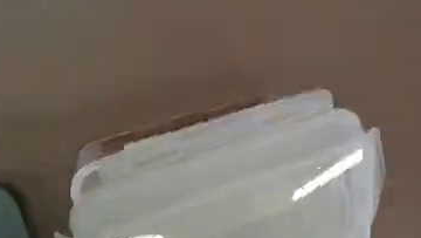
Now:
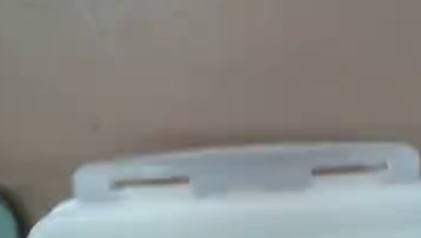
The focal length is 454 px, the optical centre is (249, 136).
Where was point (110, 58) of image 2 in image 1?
[68, 58]
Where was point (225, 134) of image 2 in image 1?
[170, 100]
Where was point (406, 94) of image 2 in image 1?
[291, 45]
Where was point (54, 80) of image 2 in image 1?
[25, 85]
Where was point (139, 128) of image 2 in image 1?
[104, 109]
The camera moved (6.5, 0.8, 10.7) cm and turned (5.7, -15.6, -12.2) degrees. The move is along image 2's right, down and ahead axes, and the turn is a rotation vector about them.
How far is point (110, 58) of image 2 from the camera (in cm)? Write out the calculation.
Match in image 1: (68, 58)
Lens distortion: small
With the camera's turn undone = (68, 58) rotated by (-5.7, 15.6, 12.2) degrees = (215, 86)
Shift in x = 215 - 110 = 105 px
Pixels from centre = 215 - 249 = -34 px
Depth = (focal length * move right - pixels from centre * move ahead) / shift = (454 * 6.5 - (-34) * 10.7) / 105 = (2951 - (-363.8)) / 105 = 3314.8 / 105 = 31.6 cm
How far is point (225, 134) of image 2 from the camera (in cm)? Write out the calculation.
Match in image 1: (170, 100)
Lens distortion: small
With the camera's turn undone = (170, 100) rotated by (-5.7, 15.6, 12.2) degrees = (298, 143)
Shift in x = 298 - 225 = 73 px
Pixels from centre = 298 - 249 = 49 px
Depth = (focal length * move right - pixels from centre * move ahead) / shift = (454 * 6.5 - 49 * 10.7) / 73 = (2951 - 524.3) / 73 = 2426.7 / 73 = 33.2 cm
